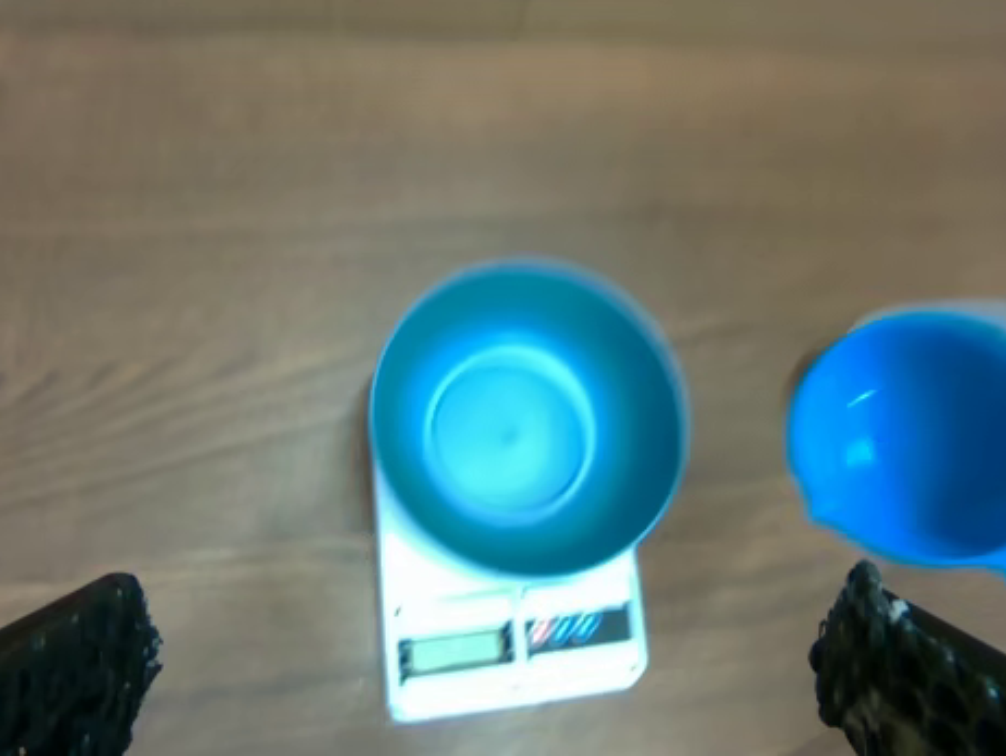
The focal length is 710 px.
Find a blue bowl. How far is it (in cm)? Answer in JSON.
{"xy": [530, 395], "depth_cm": 43.9}
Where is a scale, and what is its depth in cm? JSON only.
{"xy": [501, 643], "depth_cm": 41.1}
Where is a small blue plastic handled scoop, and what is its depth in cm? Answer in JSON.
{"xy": [941, 428], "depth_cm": 26.3}
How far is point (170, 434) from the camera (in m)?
0.427
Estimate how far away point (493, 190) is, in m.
0.517
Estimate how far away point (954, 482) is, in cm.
25.7
